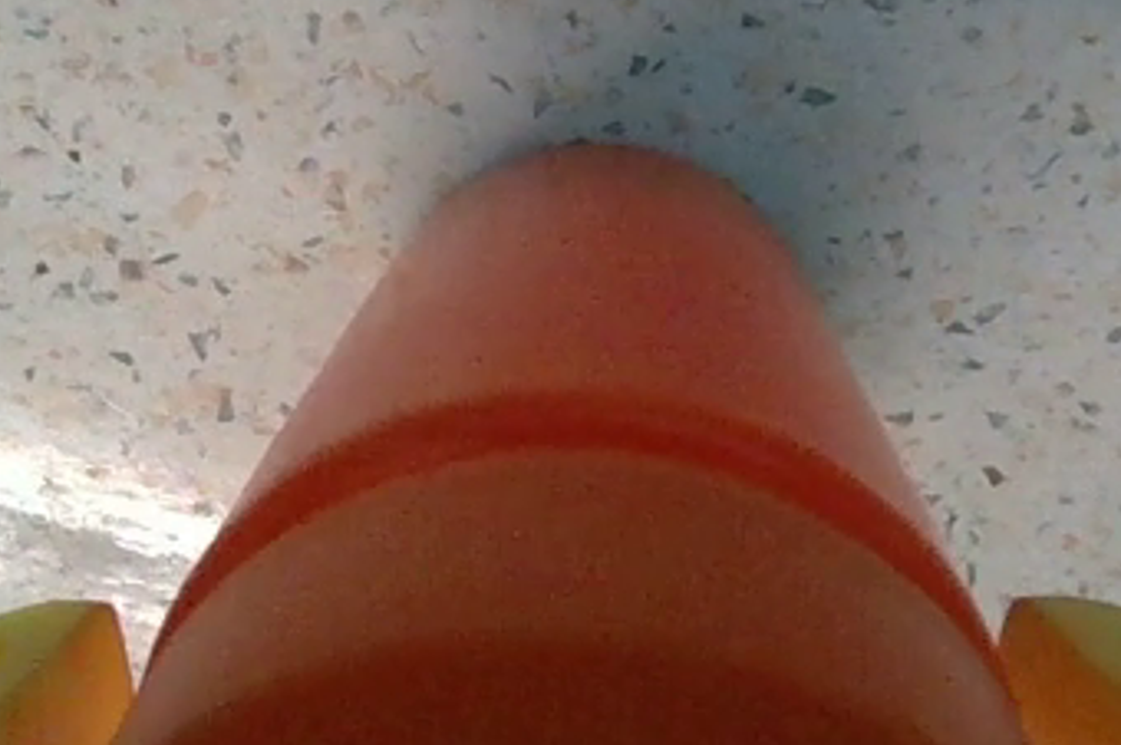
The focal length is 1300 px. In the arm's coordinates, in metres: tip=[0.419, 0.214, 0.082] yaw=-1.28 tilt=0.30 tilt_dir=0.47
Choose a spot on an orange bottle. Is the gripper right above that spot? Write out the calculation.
Orange bottle: pixel (575, 647)
Spot straight below the gripper: (585, 370)
Offset right in the picture ≈ 0.003 m
Offset up in the picture ≈ 0.020 m (measured in the arm's xy plane; from this camera angle, the point appears below the landing spot)
Picture right, in the arm's axes = (cos(yaw), sin(yaw)) = (cos(-1.28), sin(-1.28)) = (0.287, -0.958)
Picture up, in the arm's axes = (-sin(yaw), cos(yaw)) = (0.958, 0.287)
Move = offset right · picture right + offset up · picture up = 0.003 · (0.287, -0.958) + 0.020 · (0.958, 0.287) = (0.020, 0.003) m
Target = tip + move = (0.419, 0.214) + (0.020, 0.003) = (0.439, 0.217) m
Distance to move = √(0.020² + 0.003²) = 0.02022 m
Lined up (within 0.02 m)? 0.02022 ≥ 0.02, so no
